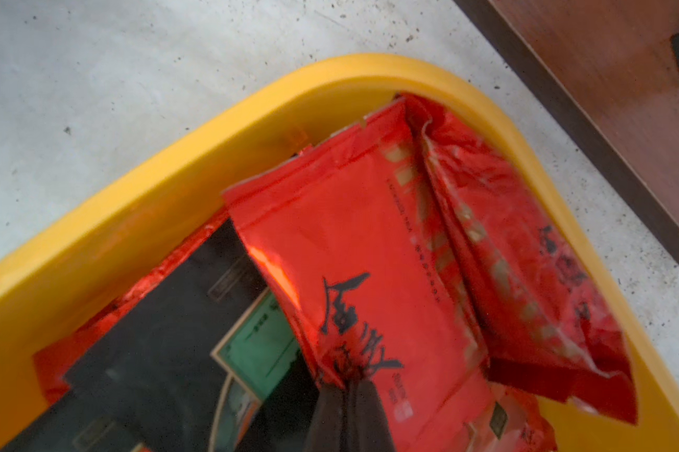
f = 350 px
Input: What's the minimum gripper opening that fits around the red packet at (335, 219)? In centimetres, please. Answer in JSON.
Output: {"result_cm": 5.0}
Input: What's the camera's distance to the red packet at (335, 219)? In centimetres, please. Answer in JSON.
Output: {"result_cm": 9.0}
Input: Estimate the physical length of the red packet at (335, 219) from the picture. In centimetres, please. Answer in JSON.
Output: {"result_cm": 7.7}
